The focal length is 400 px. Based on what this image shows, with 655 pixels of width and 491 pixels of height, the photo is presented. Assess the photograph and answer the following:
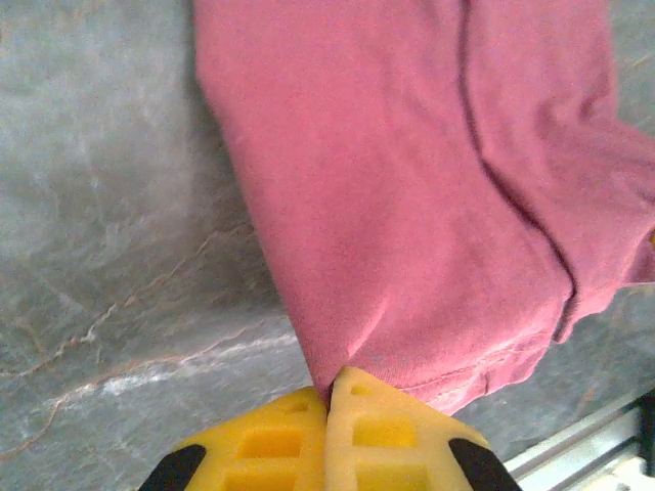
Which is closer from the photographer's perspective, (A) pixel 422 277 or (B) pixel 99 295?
(B) pixel 99 295

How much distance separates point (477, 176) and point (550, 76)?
80 mm

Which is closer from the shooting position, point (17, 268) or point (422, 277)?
point (17, 268)

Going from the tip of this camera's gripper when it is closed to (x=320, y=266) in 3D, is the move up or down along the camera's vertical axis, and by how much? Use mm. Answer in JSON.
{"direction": "up", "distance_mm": 28}

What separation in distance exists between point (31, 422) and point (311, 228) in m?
0.103

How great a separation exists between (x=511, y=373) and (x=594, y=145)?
136 millimetres

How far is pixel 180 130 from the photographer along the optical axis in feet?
0.427

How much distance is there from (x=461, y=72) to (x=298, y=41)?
84 millimetres

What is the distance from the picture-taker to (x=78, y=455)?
0.126 metres

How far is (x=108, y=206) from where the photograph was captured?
0.123 metres

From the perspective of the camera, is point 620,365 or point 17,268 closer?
point 17,268

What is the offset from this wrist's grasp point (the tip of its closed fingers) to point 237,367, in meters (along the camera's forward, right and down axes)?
(0.054, -0.032, 0.010)

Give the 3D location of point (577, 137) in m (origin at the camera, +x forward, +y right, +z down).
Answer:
(0.221, 0.142, -0.061)

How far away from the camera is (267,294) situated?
0.151 metres

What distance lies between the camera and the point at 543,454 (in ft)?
0.826

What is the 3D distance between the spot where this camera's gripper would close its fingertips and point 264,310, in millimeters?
62

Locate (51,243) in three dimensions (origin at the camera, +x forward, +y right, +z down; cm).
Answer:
(11.6, -7.9, -0.1)

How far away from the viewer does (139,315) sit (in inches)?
5.11

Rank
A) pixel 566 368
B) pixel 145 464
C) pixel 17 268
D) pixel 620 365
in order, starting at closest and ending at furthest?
1. pixel 17 268
2. pixel 145 464
3. pixel 566 368
4. pixel 620 365

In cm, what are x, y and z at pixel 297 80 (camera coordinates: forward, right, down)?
(14.3, -0.9, -5.9)

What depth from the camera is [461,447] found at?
6.1 cm

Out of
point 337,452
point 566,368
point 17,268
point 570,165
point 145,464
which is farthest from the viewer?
point 566,368

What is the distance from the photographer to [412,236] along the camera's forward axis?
6.36 inches

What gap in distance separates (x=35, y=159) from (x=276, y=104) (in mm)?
75

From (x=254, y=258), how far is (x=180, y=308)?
3.1 centimetres

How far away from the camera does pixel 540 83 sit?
212mm

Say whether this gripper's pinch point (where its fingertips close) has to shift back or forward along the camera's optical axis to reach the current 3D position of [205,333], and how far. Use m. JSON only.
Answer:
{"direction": "forward", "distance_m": 0.047}
